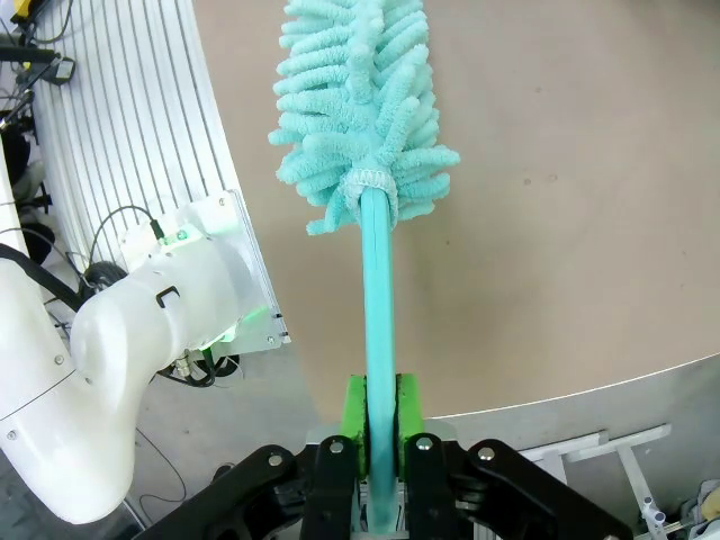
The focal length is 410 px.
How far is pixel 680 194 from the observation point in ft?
0.869

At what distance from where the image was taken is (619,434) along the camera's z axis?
113.9 centimetres

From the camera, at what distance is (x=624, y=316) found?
31.7 cm

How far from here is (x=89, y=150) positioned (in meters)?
0.587

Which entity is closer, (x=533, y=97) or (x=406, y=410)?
(x=406, y=410)

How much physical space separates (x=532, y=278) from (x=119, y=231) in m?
0.621

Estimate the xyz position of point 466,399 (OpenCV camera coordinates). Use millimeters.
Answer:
(121, 121, 397)

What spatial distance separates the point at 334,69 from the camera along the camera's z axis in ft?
0.474

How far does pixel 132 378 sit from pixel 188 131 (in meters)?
0.355

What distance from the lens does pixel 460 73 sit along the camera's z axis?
0.993 feet

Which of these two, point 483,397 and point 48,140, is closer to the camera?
point 483,397

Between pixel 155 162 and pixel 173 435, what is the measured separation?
135.2 cm

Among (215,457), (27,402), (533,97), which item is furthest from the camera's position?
(215,457)

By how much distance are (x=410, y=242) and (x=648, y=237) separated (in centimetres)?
21.9

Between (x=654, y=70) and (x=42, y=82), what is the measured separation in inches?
36.89

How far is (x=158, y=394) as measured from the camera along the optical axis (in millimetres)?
1468

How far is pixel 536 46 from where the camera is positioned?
273 mm

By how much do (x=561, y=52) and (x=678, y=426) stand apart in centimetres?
146.2

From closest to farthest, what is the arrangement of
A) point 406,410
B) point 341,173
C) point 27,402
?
point 406,410, point 341,173, point 27,402

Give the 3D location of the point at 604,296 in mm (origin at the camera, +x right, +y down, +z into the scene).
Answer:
(230, 14, 319)

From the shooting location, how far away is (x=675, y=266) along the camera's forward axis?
28.4 centimetres

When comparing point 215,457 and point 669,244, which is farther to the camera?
point 215,457

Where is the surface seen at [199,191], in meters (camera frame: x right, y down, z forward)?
(-0.208, -0.126, 0.544)
